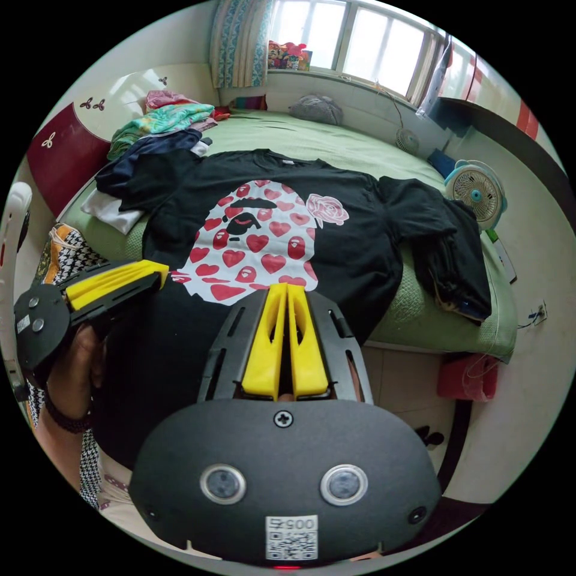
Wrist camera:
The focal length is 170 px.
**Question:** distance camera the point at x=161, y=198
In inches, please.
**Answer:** ~11.7 inches

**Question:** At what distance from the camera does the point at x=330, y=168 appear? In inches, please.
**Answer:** ~16.3 inches

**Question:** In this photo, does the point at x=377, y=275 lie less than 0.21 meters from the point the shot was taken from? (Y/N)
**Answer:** N

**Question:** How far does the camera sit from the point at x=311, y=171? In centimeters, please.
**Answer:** ~38.6 centimeters

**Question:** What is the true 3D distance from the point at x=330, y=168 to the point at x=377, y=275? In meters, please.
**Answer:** ~0.376 meters

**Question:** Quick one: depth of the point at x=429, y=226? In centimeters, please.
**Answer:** ~24.3 centimeters

